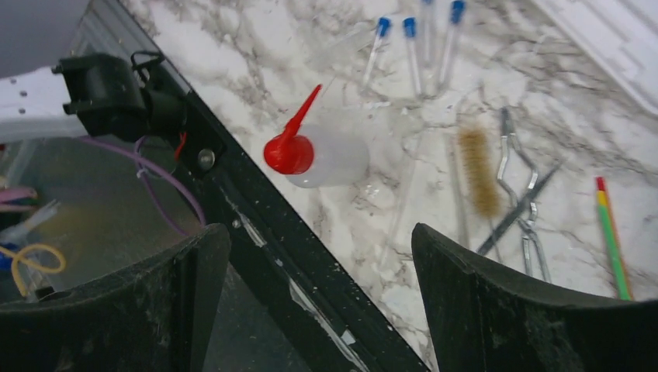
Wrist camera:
<question>Looking from the bottom of the picture upward, is the red nozzle at column 289, row 147 seen later than the white rectangular lid at column 611, row 26?</question>
<answer>no</answer>
<question>Would the left-right distance between the white rectangular lid at column 611, row 26 and the white squeeze bottle at column 316, row 154 start shrinking if the white rectangular lid at column 611, row 26 rolled toward the right of the picture?</question>
<answer>no</answer>
<question>Would 'it's to the left of the white rectangular lid at column 611, row 26' be a correct hint for locating the red nozzle at column 289, row 147 in this photo?</question>
<answer>yes</answer>
